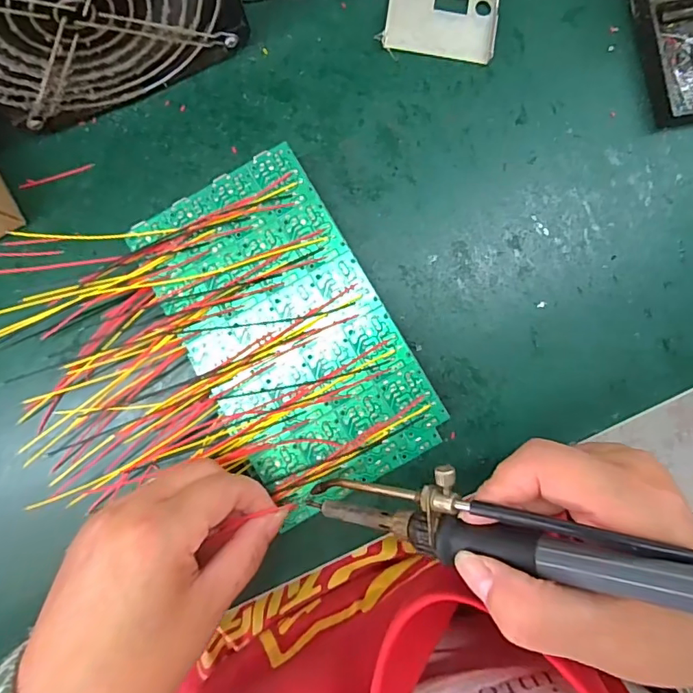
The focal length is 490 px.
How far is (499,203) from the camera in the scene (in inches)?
11.45

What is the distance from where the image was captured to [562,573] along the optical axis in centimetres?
17.4

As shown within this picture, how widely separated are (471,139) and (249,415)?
212 mm

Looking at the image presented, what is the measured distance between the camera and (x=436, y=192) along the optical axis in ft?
0.959

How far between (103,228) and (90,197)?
0.022 m

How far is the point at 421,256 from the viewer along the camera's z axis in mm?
293

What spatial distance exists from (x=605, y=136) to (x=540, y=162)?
0.045 meters

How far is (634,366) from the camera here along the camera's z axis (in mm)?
290

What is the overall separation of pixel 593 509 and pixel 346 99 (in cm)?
25.9

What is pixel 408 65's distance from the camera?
29.1cm

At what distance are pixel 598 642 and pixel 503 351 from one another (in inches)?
6.18

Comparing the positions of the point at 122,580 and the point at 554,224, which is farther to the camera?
the point at 554,224

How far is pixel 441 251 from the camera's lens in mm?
292

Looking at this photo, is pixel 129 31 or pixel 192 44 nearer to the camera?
pixel 129 31

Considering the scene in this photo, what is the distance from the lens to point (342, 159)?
0.963ft

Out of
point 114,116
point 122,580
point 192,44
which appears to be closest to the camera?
point 122,580

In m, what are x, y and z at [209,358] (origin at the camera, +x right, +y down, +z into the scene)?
(-0.073, 0.005, 0.270)

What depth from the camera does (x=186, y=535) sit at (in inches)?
8.25

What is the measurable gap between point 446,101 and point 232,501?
0.259 meters

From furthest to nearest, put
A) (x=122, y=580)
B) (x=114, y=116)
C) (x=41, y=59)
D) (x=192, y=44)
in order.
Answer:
1. (x=114, y=116)
2. (x=192, y=44)
3. (x=41, y=59)
4. (x=122, y=580)

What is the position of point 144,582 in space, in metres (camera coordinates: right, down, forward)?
(-0.076, 0.088, 0.198)

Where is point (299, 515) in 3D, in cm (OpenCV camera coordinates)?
(-2.5, 9.2, 28.4)

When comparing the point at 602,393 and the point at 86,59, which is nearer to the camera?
the point at 86,59
